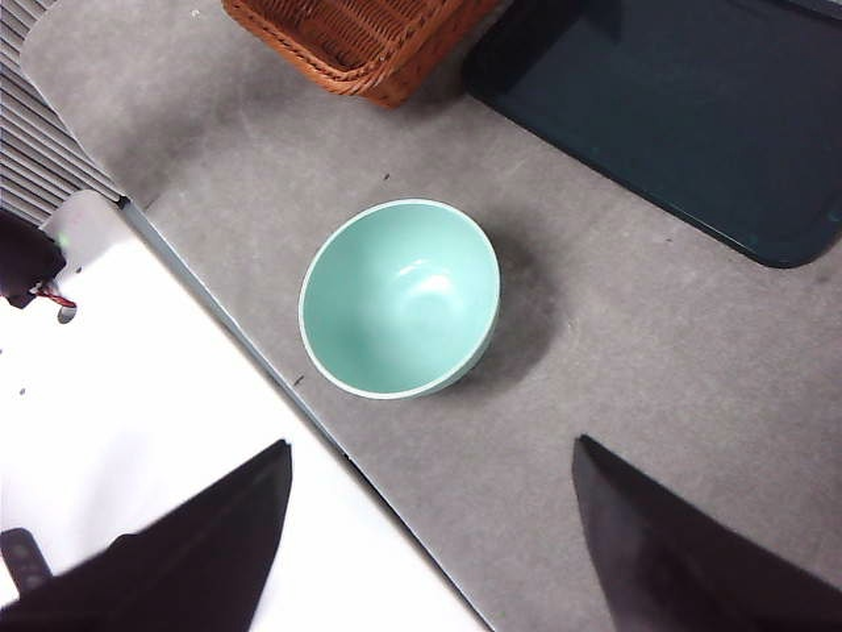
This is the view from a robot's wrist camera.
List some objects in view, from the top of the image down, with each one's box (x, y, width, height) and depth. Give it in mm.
brown wicker basket: [222, 0, 275, 108]; 465 mm
dark rectangular tray: [464, 0, 378, 267]; 362 mm
mint green bowl: [299, 199, 201, 200]; 385 mm

